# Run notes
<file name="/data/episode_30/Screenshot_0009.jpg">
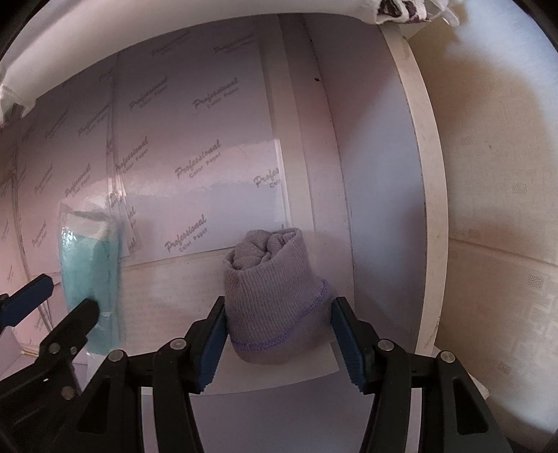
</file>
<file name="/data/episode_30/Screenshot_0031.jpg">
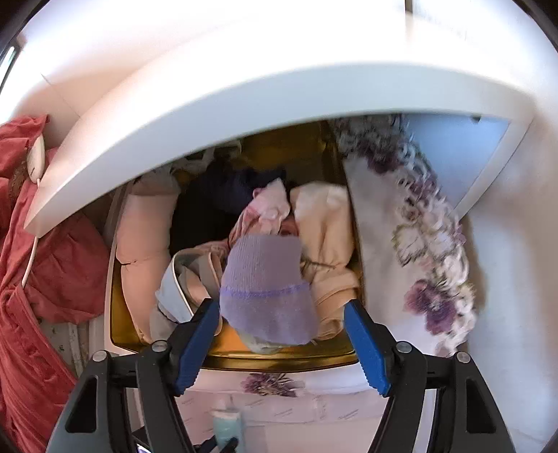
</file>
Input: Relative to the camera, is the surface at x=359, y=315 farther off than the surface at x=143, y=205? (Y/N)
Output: N
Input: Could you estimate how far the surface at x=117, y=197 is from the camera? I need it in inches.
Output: The depth is 13 inches.
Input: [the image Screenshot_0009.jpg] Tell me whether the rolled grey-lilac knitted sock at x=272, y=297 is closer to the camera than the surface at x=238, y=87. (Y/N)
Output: Y
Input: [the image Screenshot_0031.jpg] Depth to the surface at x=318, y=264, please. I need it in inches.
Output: The camera is 7 inches from the surface at x=318, y=264.
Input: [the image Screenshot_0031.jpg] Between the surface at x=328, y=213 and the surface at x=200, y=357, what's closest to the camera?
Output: Closer: the surface at x=200, y=357
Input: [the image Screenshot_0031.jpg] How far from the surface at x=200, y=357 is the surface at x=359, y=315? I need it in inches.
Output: approx 3 inches
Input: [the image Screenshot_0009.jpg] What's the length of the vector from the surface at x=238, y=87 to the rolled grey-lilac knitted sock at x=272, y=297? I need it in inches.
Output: I get 5 inches.
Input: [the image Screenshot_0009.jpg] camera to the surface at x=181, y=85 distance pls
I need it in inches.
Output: I'd estimate 5 inches.
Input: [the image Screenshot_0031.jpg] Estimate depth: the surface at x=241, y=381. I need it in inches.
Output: 8 inches or so.
